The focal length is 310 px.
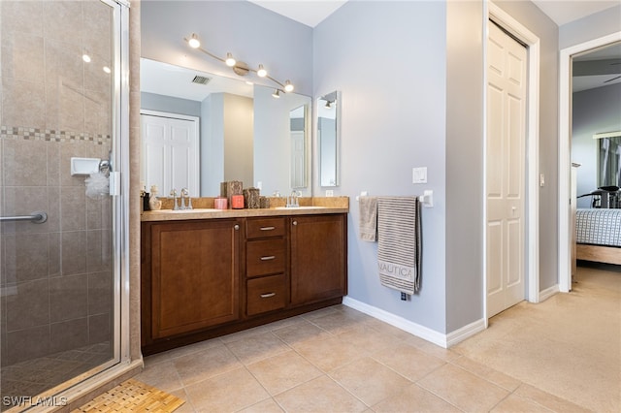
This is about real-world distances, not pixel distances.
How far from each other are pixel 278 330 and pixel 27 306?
1.46 metres

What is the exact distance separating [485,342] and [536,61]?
2.49 metres

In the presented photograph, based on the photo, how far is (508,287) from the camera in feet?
8.57

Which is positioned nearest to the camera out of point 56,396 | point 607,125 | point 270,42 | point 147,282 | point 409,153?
point 56,396

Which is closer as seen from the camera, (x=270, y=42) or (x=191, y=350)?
(x=191, y=350)

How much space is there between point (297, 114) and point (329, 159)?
0.58m

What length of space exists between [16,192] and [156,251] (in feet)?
2.38

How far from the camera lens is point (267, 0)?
2.70 m

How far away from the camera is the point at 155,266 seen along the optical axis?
1.83 m

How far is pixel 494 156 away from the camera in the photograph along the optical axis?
2420mm

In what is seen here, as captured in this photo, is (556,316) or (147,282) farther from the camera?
(556,316)

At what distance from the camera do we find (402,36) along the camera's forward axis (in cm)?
224

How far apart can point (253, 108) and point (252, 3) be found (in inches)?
35.9

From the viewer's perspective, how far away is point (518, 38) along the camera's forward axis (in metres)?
2.67

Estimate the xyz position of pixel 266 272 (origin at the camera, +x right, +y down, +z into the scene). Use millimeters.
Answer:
(-328, 493, 2279)

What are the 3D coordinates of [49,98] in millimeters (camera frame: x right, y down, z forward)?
(-1404, -583, 1656)

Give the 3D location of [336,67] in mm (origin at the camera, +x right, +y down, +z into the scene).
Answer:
(240, -1300, 2869)

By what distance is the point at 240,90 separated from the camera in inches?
107

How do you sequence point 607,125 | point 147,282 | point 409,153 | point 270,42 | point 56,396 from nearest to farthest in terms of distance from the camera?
point 56,396, point 147,282, point 409,153, point 270,42, point 607,125

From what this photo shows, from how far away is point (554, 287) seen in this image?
3.06m

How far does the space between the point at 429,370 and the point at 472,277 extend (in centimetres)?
78

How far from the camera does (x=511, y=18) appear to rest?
2.51m
